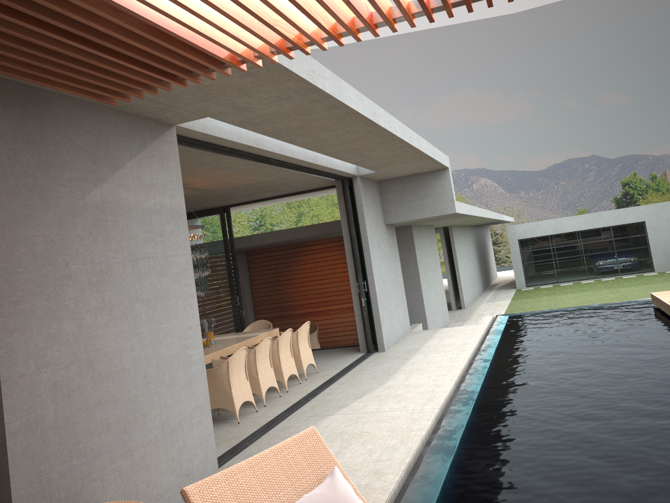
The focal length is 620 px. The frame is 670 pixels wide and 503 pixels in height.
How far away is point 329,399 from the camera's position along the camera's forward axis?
8.29 meters

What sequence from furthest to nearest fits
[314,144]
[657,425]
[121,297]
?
[314,144], [657,425], [121,297]

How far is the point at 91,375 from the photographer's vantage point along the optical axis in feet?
14.3

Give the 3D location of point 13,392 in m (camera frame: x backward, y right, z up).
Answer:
(-3.74, -1.90, -0.83)

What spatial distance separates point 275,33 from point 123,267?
2289 millimetres

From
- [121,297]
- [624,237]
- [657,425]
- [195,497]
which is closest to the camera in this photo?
[195,497]

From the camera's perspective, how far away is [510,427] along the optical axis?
600 centimetres

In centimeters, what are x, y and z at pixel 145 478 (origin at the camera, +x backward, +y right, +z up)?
(-477, -141, -169)

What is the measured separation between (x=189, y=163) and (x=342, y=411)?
360 cm

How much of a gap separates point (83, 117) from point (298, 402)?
492 cm

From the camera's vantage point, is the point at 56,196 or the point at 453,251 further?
the point at 453,251

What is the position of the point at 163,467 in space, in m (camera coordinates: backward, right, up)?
(-4.98, -1.34, -1.68)

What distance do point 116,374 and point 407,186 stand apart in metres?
8.90

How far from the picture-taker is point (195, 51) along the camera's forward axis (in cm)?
351

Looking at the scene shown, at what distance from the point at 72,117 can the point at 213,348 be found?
5136 millimetres

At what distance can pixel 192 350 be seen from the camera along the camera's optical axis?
5.56 meters

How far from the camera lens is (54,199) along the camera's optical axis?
4207 mm

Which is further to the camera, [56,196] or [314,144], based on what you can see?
[314,144]

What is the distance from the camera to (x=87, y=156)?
15.0 ft

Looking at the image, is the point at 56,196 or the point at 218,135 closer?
the point at 56,196

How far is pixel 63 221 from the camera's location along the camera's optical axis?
4.26 metres

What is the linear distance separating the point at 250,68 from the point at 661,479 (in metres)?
4.06

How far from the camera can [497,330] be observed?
39.4 ft
